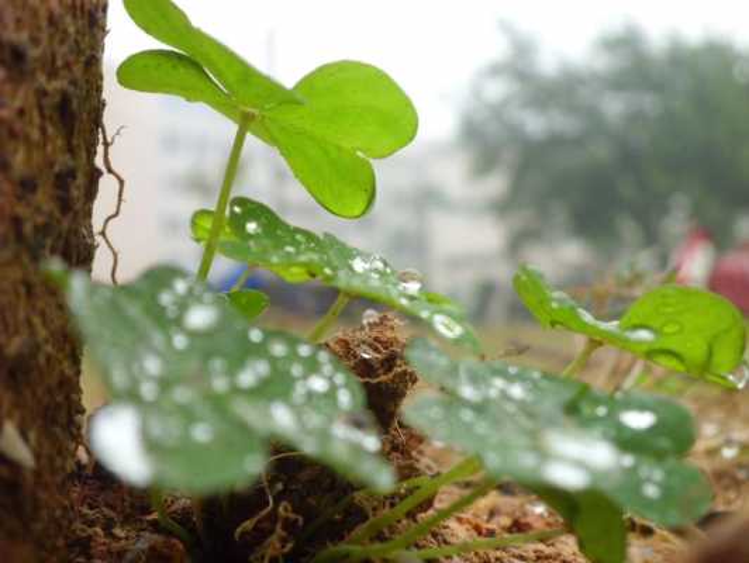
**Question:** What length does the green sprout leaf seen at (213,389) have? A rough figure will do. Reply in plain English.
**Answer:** In real life, the green sprout leaf seen at (213,389) is about 2cm long.

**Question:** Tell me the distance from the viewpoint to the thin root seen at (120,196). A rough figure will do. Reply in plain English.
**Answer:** The thin root seen at (120,196) appears at a camera distance of 10cm.

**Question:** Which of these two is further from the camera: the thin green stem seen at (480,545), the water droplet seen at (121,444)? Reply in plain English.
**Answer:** When the thin green stem seen at (480,545) and the water droplet seen at (121,444) are compared by camera distance, the farther is the thin green stem.

